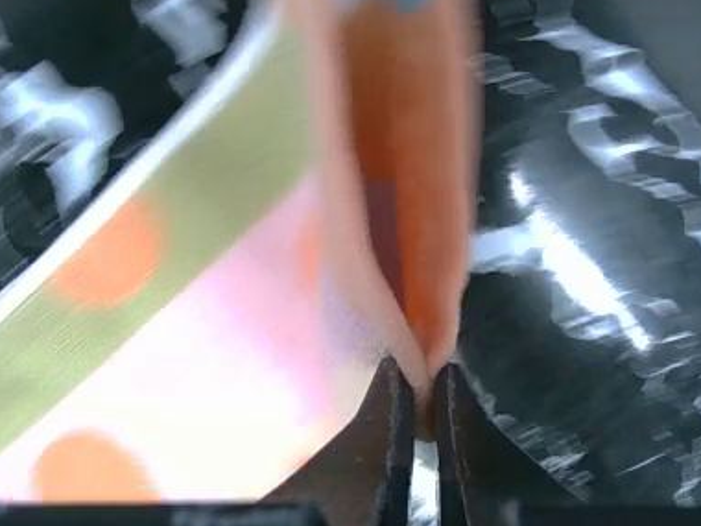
For this image, is the spot at pixel (x=495, y=253) less than 40 cm away from the camera? (Y/N)
=> Y
Could you figure out which of the spot at pixel (x=312, y=61) and the spot at pixel (x=93, y=364) is farther away? Use a full sentence.
=> Of the spot at pixel (x=312, y=61) and the spot at pixel (x=93, y=364), the more remote from the camera is the spot at pixel (x=93, y=364).
Estimate the camera's range to the spot at pixel (x=670, y=388). Use centimeters. Round it. Use a full sentence.
=> The spot at pixel (x=670, y=388) is at a depth of 23 cm.
